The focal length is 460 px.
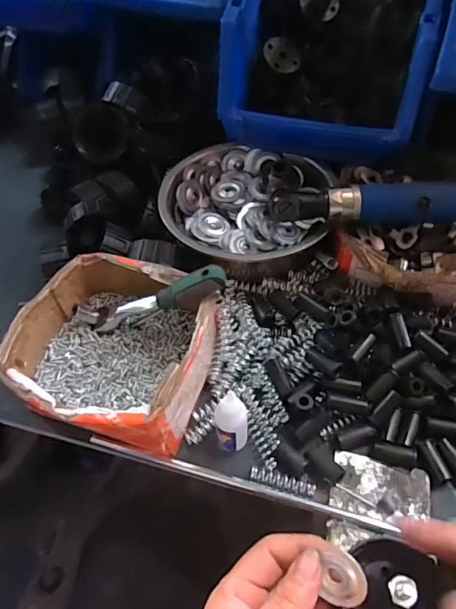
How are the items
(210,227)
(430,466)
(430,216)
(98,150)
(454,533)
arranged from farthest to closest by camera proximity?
(98,150)
(210,227)
(430,216)
(430,466)
(454,533)

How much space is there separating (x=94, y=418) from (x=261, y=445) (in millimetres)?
138

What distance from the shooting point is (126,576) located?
0.403 metres

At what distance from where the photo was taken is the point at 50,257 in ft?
1.455

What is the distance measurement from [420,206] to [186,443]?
29.8 centimetres

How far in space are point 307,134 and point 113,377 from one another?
0.317 m

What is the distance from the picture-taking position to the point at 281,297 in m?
0.450

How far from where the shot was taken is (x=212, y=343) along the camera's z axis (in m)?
0.420

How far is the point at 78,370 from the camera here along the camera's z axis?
420mm

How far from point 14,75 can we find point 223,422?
711 millimetres

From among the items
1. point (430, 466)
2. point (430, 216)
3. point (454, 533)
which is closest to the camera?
point (454, 533)

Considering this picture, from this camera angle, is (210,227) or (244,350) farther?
(210,227)

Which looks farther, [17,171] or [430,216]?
[17,171]

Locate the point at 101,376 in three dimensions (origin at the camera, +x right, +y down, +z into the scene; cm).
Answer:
(-11.7, 6.7, 42.3)

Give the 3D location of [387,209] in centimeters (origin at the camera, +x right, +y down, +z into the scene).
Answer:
(14.7, -8.7, 42.0)

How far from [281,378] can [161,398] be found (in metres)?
0.118

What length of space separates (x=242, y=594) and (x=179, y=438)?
14.6 centimetres

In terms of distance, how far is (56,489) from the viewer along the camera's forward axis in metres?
0.994

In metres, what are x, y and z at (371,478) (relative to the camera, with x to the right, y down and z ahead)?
(0.114, 0.139, 0.365)

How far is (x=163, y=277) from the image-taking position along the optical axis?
0.427m

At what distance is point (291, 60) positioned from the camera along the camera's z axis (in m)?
0.494

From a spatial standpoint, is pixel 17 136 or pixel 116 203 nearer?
pixel 116 203

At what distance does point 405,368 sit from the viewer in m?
0.407
